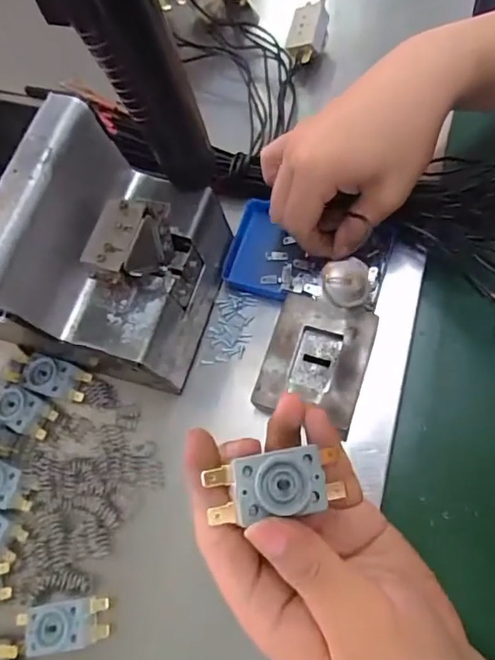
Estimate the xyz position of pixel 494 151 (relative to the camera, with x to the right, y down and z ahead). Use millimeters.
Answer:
(200, -144, 393)

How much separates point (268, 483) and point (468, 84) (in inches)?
10.26

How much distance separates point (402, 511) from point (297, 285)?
0.171 m

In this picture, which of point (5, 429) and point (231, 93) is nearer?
point (5, 429)

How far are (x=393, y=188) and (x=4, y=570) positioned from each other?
13.74 inches

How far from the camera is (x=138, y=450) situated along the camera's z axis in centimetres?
34.8

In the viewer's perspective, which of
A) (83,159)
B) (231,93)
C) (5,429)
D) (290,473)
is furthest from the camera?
(231,93)

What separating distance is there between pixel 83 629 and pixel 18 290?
20.6 centimetres

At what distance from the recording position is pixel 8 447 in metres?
0.363

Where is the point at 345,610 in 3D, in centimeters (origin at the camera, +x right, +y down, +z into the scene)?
(3.7, 10.4, 18.6)

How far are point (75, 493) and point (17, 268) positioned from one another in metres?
0.164

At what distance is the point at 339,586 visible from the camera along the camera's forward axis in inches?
7.44

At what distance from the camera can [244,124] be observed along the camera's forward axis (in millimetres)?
497

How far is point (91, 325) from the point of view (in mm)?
303

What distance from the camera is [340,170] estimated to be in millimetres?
292

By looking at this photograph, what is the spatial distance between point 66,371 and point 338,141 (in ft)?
0.799

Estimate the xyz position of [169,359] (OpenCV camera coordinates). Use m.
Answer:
(-0.049, 0.019, 0.327)

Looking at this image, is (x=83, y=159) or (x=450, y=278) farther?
(x=450, y=278)

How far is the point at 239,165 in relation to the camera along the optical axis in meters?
0.390

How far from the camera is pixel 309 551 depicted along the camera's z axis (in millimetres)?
192

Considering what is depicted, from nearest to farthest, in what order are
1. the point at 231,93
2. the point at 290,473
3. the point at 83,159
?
the point at 290,473
the point at 83,159
the point at 231,93

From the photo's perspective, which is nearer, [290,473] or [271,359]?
[290,473]

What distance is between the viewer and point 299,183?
0.993ft
